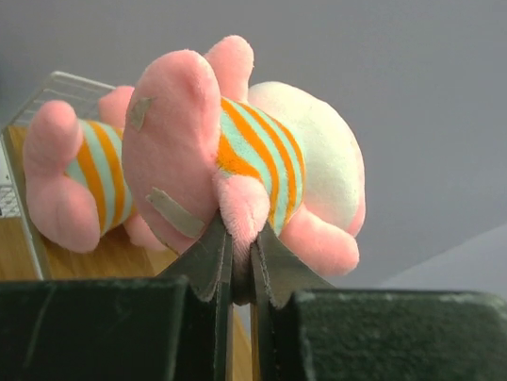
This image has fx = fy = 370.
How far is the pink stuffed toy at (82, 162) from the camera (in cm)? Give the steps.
Real size ≈ 8.7 cm
Endpoints: (72, 108), (98, 241)
Size in the image = √((98 − 72)² + (241 − 108)²) = 136 px
Distance from the camera = focal length × real size ÷ size in the image = 370 × 8.7 ÷ 136 = 23.7 cm
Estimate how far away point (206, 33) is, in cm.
64.7
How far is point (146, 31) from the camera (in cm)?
65.7
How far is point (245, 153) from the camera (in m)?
0.134
